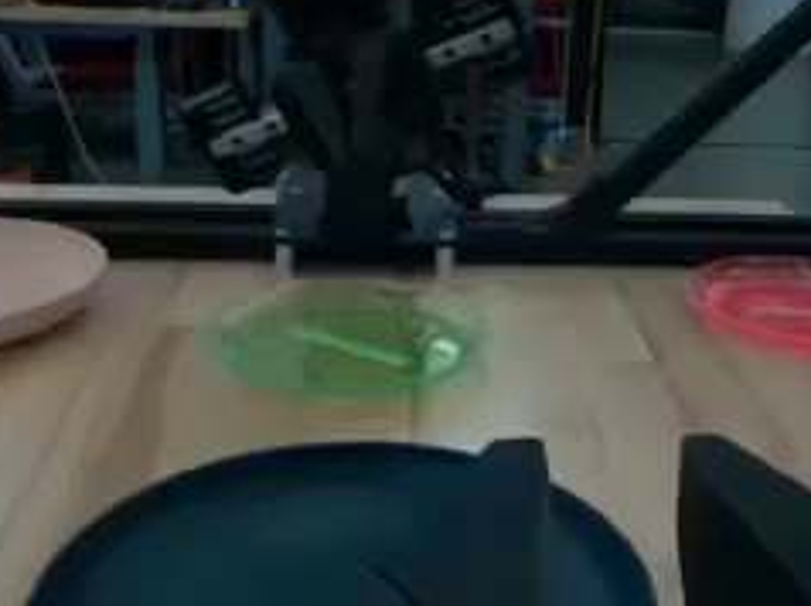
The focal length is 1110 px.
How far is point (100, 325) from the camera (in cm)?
63.6
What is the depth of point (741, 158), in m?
4.633
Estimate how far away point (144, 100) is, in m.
3.091
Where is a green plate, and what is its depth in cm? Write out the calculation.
Location: (335, 338)
Endpoints: (212, 340), (478, 340)
Size in pixels = 478 - 212 = 266 px
Physical size ≈ 15.0 cm
Distance = focal length * physical size / size in pixels = 1110 * 15.0 / 266 = 62.6 cm
